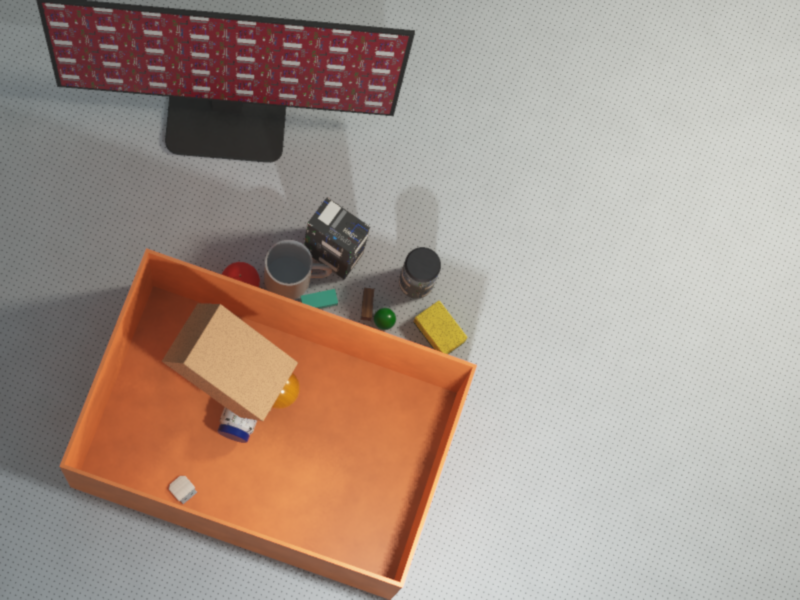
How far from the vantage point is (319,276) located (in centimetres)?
328.1

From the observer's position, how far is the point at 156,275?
3195 mm

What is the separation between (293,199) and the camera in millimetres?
3345

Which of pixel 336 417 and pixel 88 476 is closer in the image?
pixel 88 476

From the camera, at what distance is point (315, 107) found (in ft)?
10.80

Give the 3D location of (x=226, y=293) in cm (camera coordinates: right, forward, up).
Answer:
(-30.5, 315.1, 1.1)

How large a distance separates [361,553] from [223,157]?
0.78 metres

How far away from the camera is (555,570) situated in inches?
126.54

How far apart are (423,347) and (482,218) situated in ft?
1.31

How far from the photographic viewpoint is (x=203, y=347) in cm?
298.1

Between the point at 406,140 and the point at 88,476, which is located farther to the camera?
the point at 406,140

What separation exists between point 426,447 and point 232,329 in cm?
46.0

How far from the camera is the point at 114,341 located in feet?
9.96

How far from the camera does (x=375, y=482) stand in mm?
3221

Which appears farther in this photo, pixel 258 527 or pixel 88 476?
pixel 258 527

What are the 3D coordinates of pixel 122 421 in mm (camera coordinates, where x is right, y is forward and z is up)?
(-496, 3206, -217)

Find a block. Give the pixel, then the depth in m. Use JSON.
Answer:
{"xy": [367, 304], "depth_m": 3.281}

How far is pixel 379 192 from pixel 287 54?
0.41 meters
